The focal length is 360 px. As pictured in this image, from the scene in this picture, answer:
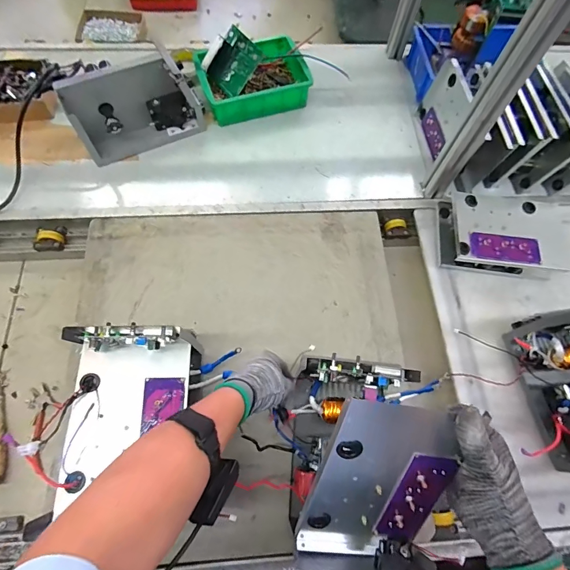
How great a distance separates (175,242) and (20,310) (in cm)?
34.8

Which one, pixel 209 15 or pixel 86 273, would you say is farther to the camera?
pixel 209 15

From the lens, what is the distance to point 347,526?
0.43 m

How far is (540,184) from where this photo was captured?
0.79 metres

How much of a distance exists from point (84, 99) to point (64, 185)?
178 mm

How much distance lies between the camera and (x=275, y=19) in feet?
3.80

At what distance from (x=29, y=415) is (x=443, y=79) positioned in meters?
1.06

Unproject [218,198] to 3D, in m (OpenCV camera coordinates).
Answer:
(-0.145, -0.187, 0.786)

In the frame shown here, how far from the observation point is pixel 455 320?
68.5 centimetres

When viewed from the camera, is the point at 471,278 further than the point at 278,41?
No

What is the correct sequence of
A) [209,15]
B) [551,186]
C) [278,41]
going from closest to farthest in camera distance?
[551,186]
[278,41]
[209,15]

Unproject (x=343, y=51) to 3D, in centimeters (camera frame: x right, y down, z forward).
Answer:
(15.7, -62.3, 96.3)

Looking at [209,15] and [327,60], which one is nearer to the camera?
[327,60]

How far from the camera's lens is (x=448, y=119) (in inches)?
30.31

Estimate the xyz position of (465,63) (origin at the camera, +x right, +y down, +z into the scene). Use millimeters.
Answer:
(412, -508, 824)

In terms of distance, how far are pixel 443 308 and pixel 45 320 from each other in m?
0.78

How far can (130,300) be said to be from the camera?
0.68 m

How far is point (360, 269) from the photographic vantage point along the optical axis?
28.55 inches

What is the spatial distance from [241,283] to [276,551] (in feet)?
1.43

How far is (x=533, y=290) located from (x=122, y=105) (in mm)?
929

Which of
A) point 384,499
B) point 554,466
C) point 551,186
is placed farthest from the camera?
point 551,186

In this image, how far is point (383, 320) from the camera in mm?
686

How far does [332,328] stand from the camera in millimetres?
683
